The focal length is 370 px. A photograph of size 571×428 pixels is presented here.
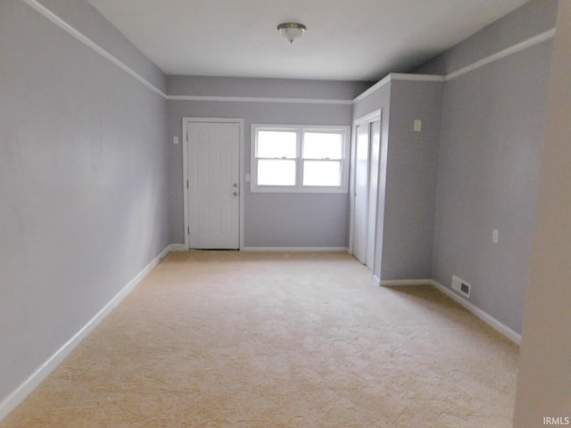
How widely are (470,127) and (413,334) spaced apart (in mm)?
2040

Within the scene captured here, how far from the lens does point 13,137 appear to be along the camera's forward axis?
2045 millimetres

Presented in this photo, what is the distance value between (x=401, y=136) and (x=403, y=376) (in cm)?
260

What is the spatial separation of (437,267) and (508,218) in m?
1.30

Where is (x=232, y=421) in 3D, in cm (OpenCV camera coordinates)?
(-29, 112, 199)

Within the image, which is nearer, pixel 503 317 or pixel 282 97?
pixel 503 317

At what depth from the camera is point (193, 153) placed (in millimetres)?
5660

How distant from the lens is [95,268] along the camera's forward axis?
3123 millimetres

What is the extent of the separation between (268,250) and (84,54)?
376cm

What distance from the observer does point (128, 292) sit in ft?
12.7

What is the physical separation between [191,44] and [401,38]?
2.21 m

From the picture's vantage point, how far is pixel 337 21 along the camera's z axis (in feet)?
10.8

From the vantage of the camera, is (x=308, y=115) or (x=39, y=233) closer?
(x=39, y=233)

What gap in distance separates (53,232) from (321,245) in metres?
4.11

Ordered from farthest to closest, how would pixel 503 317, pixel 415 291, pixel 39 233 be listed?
pixel 415 291, pixel 503 317, pixel 39 233

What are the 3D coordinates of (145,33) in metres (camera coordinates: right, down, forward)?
(-1.38, -1.79, 3.66)

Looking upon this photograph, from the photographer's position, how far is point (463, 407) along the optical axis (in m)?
2.13

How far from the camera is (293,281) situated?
174 inches

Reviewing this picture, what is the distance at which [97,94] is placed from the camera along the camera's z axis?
10.2ft

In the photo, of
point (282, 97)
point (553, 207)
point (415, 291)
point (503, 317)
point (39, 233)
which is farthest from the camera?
point (282, 97)

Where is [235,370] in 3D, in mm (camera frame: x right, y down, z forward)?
(-332, 1050, 2477)

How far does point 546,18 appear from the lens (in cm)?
265

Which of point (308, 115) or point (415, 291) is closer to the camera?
point (415, 291)
